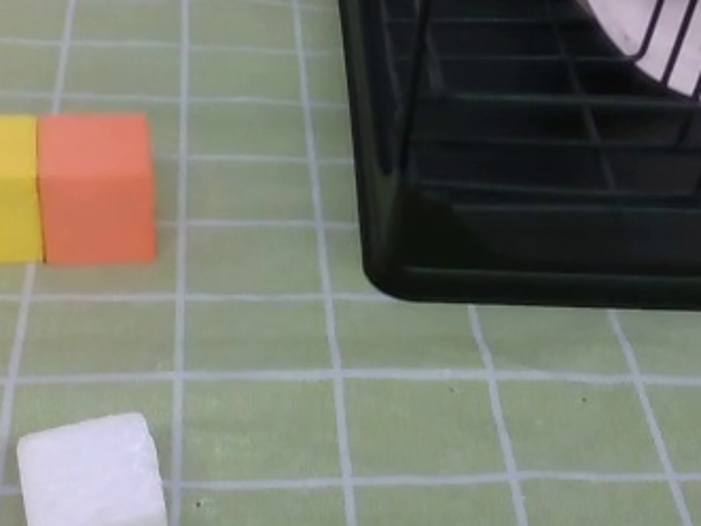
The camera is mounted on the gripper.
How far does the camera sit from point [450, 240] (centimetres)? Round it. The range from the camera to point [450, 240] is 42 cm.
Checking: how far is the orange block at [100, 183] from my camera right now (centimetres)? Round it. The orange block at [100, 183] sits 42 cm from the camera.
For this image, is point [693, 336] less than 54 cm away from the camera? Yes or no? yes
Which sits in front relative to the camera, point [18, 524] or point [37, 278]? Between point [18, 524] and point [37, 278], the one that comes first in depth is point [18, 524].
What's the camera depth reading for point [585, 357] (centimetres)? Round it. By my estimate, point [585, 357] is 41 cm from the camera.
